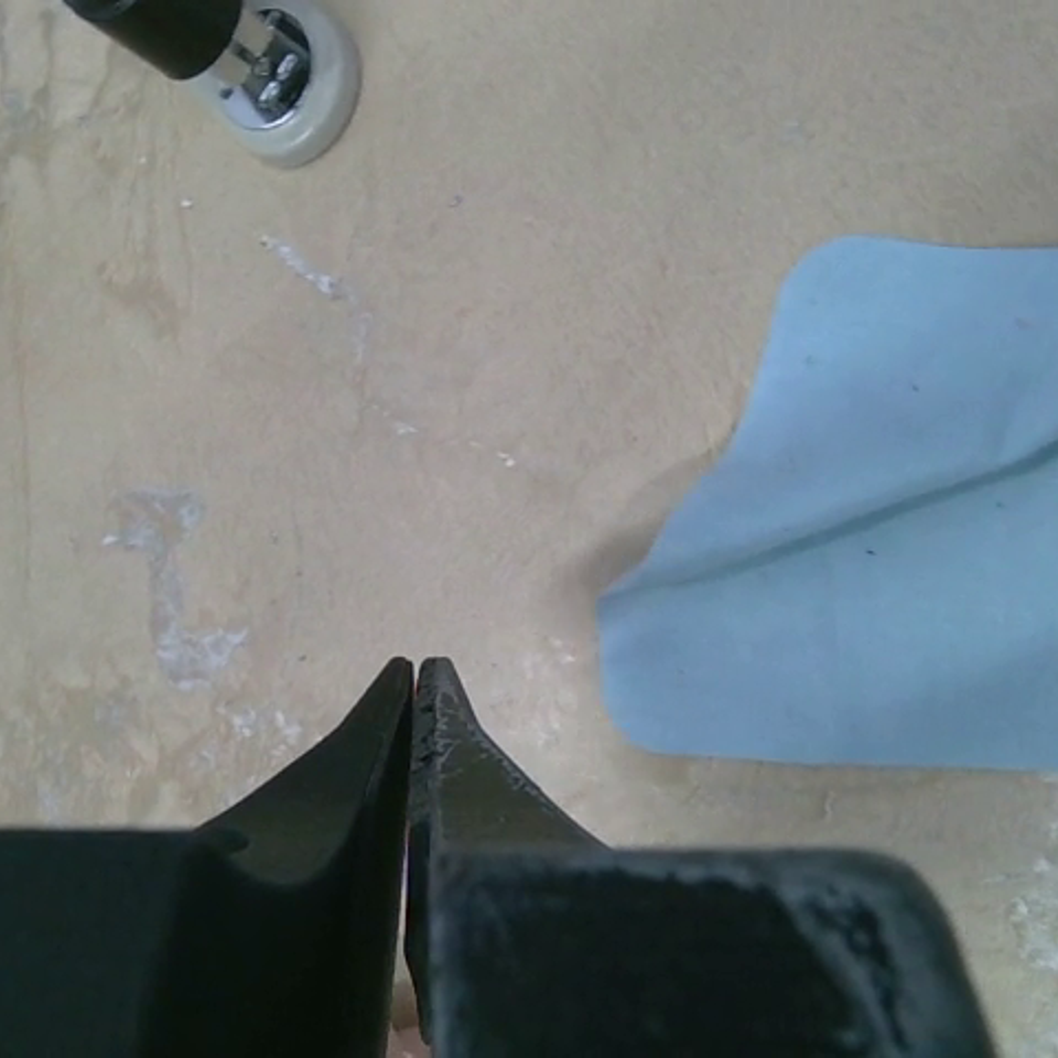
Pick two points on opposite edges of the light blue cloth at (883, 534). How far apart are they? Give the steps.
Actual size ≈ 10.0 cm
Edge pixels: (876, 764), (894, 240)
Size in the image = √((894 − 876)² + (764 − 240)²) = 524 px
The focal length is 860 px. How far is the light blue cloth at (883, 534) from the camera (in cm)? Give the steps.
Distance from the camera = focal length × actual size / size in the image = 860 × 10.0 / 524 = 16.4 cm
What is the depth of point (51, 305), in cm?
24.9
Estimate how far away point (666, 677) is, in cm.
18.1
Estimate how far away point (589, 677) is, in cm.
18.8
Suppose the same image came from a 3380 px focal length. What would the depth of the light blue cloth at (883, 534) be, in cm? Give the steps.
Distance from the camera = focal length × actual size / size in the image = 3380 × 10.0 / 524 = 64.5 cm
